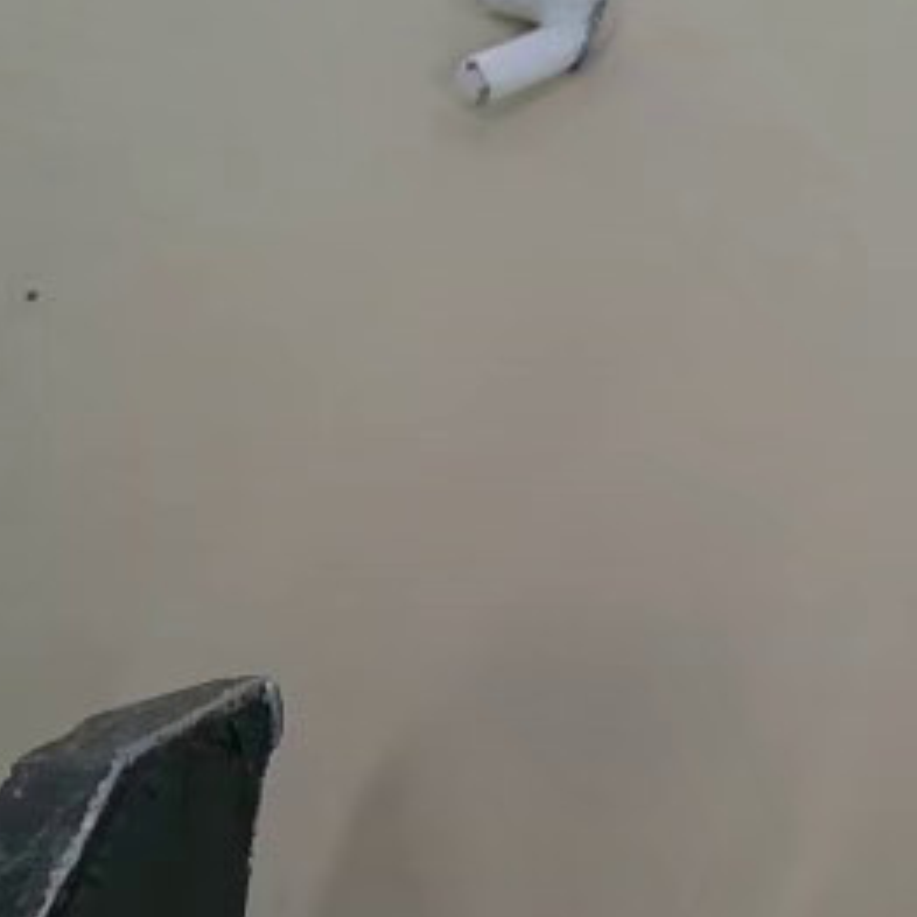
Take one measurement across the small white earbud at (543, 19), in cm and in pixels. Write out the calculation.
Physical size ≈ 1.5 cm
Edges: (485, 6), (597, 32)
Apparent size = sqrt((597 - 485)^2 + (32 - 6)^2) = 115 px
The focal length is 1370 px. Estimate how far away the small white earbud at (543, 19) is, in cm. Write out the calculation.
Depth = focal length * physical size / apparent size = 1370 * 1.5 / 115 = 17.9 cm
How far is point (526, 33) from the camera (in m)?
0.176
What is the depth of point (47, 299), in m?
0.142
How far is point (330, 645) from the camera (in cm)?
12.8
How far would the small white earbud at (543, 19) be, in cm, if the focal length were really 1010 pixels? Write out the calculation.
Depth = focal length * physical size / apparent size = 1010 * 1.5 / 115 = 13.2 cm
